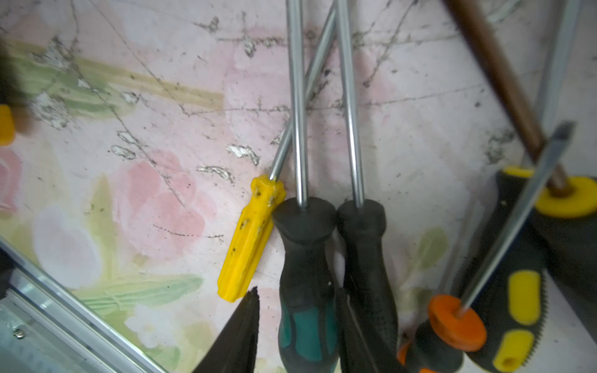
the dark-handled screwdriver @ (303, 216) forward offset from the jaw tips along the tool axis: 1.2cm.
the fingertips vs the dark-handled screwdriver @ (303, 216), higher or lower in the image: Lower.
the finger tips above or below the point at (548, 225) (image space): Below.
